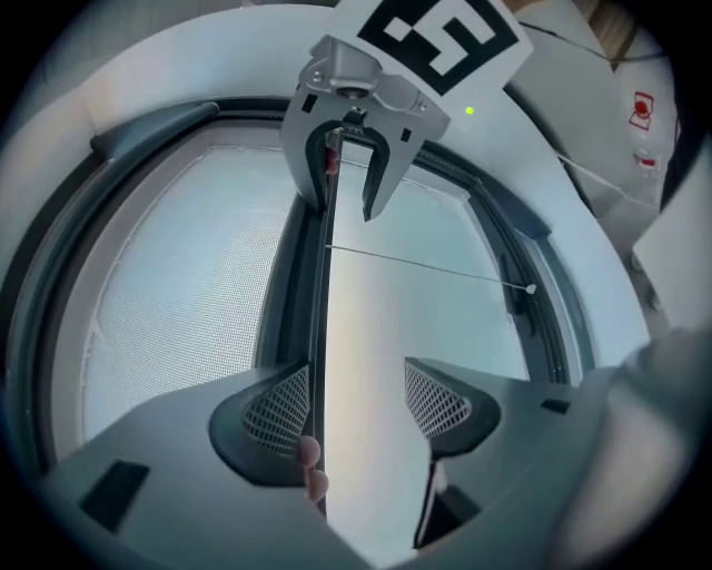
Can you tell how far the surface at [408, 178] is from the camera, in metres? About 0.407 metres
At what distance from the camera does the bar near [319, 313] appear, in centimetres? About 11.1 centimetres
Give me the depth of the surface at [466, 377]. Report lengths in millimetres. About 60 millimetres
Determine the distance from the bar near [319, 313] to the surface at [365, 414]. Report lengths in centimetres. About 12.7 centimetres
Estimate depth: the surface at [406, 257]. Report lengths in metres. About 0.266 metres
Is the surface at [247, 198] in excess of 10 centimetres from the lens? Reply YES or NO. YES
